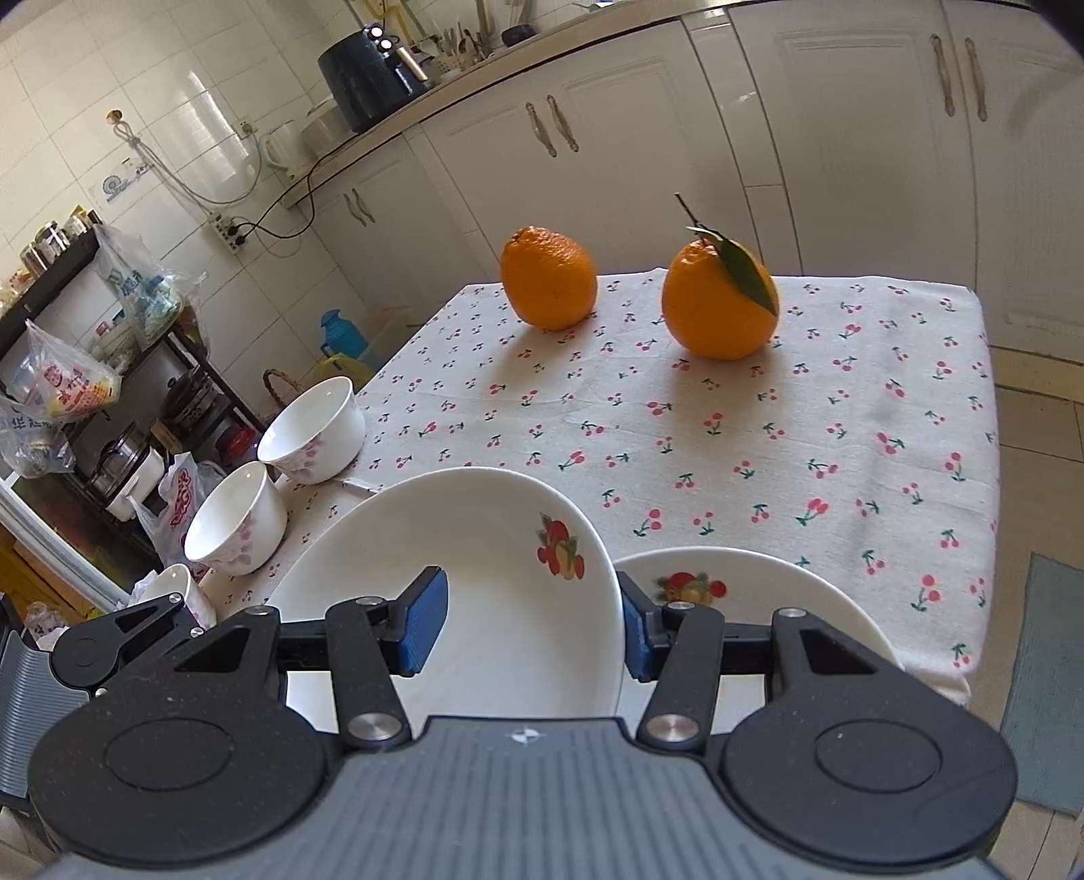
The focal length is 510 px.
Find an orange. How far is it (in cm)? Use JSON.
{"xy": [547, 276], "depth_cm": 39.2}
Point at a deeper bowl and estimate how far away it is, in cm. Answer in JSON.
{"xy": [235, 548], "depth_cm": 35.6}
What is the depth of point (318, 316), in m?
1.830
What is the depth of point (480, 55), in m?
1.210
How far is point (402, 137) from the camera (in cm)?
113.8
